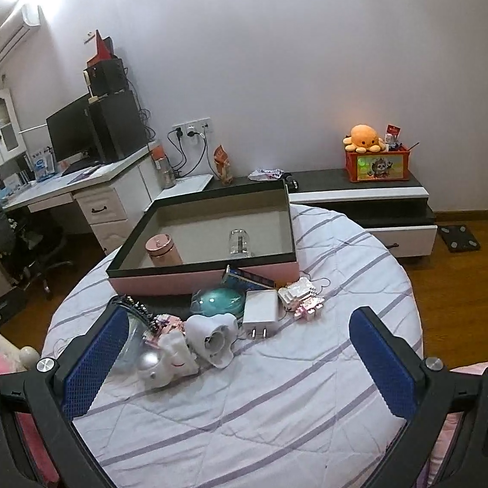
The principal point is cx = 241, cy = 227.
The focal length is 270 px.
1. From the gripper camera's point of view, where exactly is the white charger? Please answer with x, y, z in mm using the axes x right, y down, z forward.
(28, 90, 301)
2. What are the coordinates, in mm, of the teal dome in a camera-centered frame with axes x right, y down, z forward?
(-21, 82, 320)
